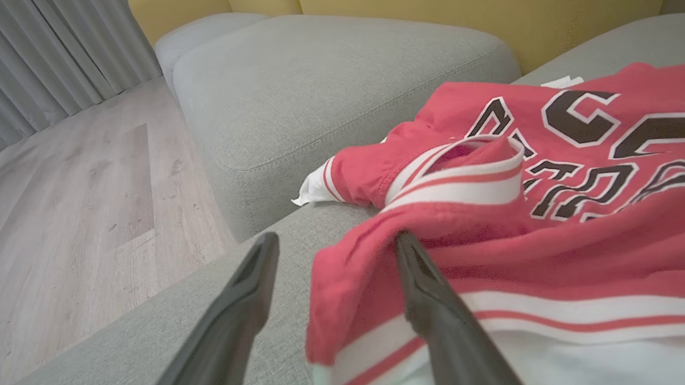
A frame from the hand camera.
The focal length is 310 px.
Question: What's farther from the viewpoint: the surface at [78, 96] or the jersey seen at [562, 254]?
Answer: surface at [78, 96]

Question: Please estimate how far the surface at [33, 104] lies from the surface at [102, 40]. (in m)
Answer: 0.79

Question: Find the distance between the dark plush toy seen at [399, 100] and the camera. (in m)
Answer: Dark plush toy not found.

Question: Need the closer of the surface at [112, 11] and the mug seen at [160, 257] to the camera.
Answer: Mug not found.

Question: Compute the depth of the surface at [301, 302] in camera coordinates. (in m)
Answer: 0.18

